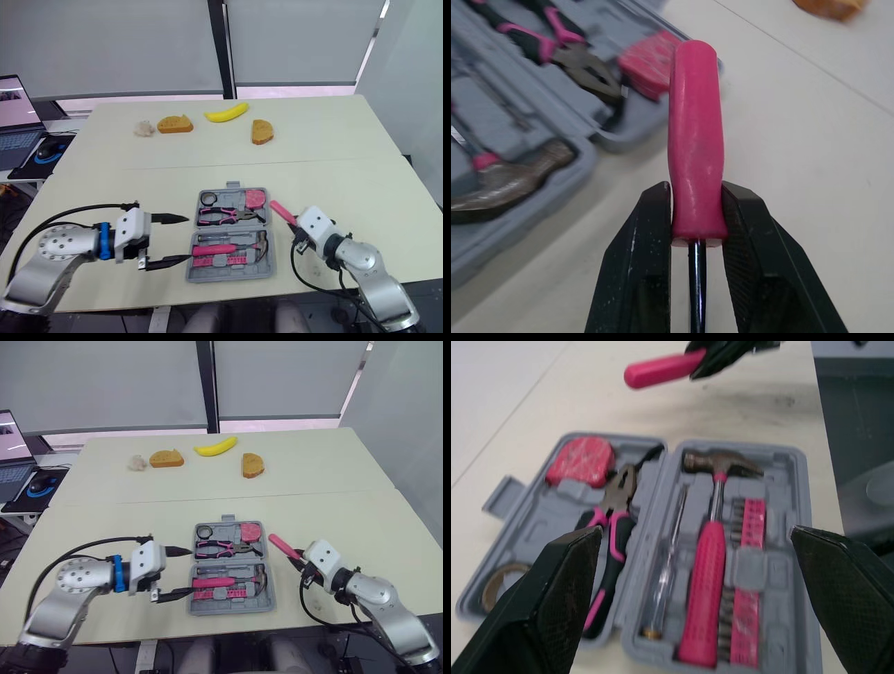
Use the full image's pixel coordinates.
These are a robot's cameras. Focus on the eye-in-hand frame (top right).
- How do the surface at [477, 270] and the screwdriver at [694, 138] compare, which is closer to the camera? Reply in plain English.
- Of the surface at [477, 270] and the screwdriver at [694, 138], nearest the camera position is the screwdriver at [694, 138].
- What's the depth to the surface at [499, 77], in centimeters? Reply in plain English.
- The range from the camera to the surface at [499, 77] is 16.5 cm.
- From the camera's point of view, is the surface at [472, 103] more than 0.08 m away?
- yes
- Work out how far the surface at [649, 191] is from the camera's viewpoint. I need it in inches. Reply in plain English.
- The surface at [649, 191] appears at a camera distance of 3.5 in.
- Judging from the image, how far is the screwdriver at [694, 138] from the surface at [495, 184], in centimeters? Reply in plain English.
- The estimated distance from the surface at [495, 184] to the screwdriver at [694, 138] is 10.2 cm.
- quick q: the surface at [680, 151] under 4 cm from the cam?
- no
